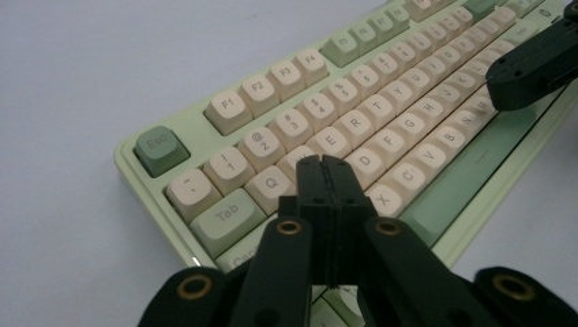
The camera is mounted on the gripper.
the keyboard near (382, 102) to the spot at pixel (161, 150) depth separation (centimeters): 3.5
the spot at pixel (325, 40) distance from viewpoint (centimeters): 19.1
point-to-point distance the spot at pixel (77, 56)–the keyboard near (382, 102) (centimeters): 21.9
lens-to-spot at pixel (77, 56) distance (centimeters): 21.6
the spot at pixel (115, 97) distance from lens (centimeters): 19.6
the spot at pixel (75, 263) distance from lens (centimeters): 13.7
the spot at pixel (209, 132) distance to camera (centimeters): 14.8
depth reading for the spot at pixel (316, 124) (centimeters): 15.3
